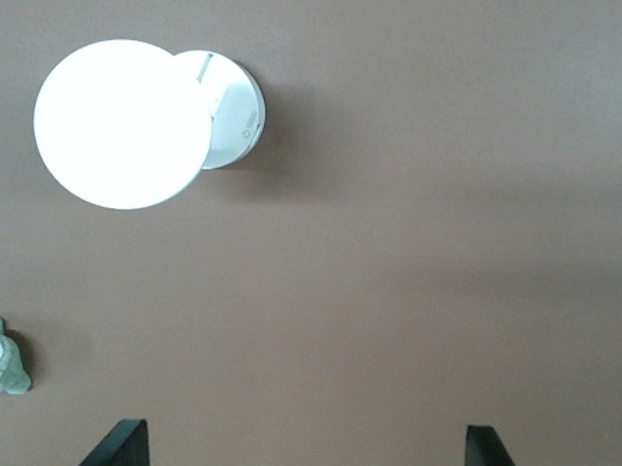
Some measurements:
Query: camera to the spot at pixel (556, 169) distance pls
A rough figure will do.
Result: 570 mm.
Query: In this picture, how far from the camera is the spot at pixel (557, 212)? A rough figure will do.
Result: 578 mm.
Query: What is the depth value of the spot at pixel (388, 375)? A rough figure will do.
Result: 631 mm.
